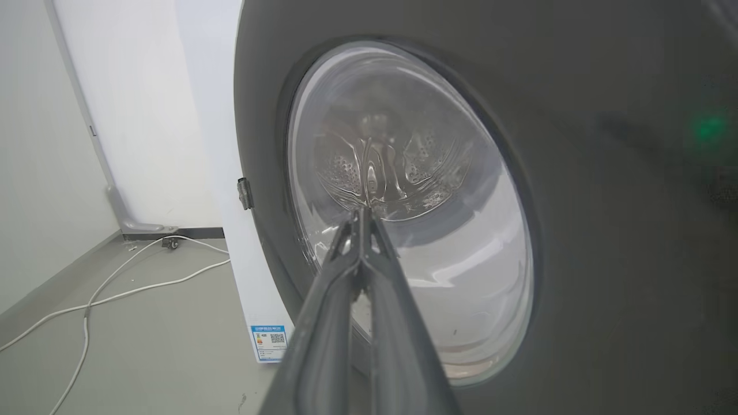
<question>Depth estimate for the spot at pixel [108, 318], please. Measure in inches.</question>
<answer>around 30.5 inches</answer>
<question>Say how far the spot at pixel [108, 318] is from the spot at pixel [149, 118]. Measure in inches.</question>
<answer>around 25.2 inches</answer>
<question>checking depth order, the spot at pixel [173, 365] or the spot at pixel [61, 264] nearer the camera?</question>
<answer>the spot at pixel [173, 365]</answer>
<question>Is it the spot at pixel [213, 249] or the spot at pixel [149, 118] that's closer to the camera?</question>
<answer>the spot at pixel [149, 118]</answer>
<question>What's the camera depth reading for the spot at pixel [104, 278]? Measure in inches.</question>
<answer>around 36.5 inches</answer>
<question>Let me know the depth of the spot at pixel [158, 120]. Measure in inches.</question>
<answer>around 37.2 inches</answer>
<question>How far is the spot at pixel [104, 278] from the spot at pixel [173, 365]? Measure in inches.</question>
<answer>around 21.1 inches</answer>
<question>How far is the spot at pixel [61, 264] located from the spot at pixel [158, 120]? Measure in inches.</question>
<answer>around 21.6 inches</answer>
